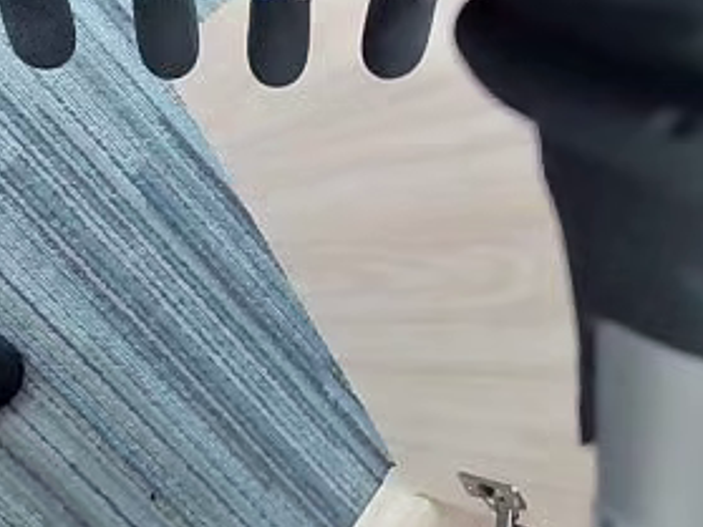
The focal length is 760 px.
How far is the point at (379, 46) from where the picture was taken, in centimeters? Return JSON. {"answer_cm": 15.6}
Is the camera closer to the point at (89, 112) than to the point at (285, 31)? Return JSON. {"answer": false}
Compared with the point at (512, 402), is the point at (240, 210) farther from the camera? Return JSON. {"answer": true}
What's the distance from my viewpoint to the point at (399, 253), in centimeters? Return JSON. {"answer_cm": 50.2}
